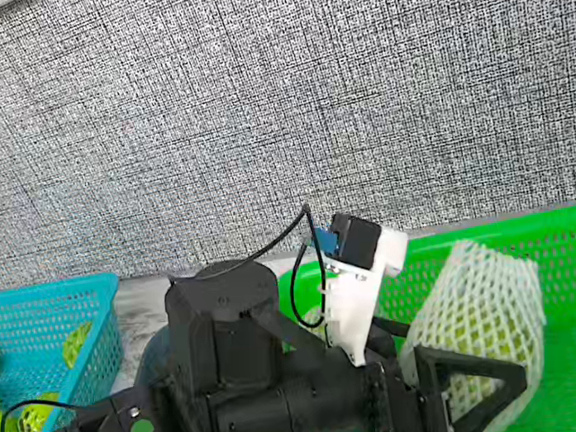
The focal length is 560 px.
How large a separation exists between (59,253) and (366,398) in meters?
0.685

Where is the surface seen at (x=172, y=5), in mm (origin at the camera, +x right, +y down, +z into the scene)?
(-143, -241, 646)

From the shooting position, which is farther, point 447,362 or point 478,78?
point 478,78

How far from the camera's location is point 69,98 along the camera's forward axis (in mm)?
734

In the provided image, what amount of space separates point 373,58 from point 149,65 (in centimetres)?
27.9

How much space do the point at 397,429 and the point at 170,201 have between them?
1.716 feet

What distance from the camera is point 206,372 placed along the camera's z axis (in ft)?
1.047

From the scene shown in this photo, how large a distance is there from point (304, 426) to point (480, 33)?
0.451 meters

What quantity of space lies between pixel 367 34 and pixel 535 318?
359mm

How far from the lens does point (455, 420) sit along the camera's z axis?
38.8 cm

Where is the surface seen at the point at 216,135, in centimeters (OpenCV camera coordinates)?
(-10.2, -10.3, 73.9)

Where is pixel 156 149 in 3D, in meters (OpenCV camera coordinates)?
(-0.190, -0.089, 0.762)

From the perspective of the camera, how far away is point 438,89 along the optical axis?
0.667 m

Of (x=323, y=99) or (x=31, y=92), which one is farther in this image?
(x=31, y=92)

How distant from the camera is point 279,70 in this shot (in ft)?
2.224

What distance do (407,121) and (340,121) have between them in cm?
7.8

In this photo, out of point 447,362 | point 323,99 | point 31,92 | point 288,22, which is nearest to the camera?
point 447,362

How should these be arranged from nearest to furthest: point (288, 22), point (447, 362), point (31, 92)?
point (447, 362), point (288, 22), point (31, 92)

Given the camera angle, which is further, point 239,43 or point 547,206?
point 547,206

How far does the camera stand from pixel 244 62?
678 millimetres

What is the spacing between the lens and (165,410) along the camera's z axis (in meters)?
0.342

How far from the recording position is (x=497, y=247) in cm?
58.9

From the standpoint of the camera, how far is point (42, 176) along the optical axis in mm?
814
